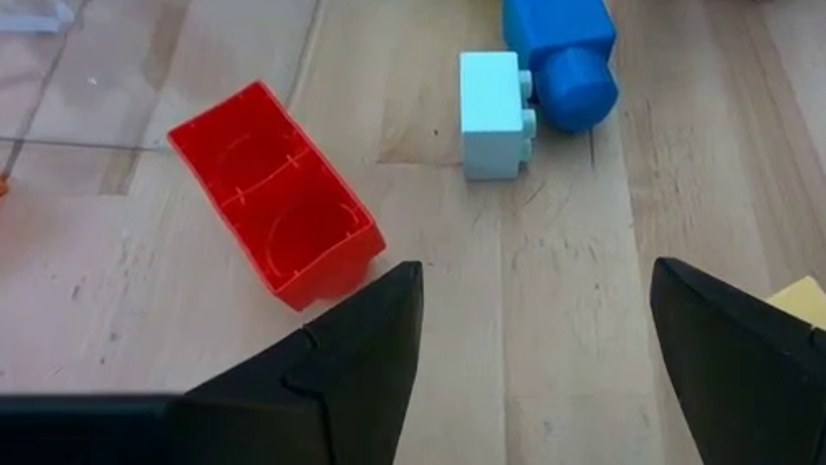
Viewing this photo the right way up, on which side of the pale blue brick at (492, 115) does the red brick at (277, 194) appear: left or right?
Left.
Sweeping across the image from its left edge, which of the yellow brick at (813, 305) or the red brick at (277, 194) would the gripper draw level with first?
The red brick.
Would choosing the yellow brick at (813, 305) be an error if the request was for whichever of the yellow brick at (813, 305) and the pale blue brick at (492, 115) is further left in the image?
Yes.
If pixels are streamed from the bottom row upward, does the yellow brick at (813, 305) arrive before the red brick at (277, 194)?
Yes.
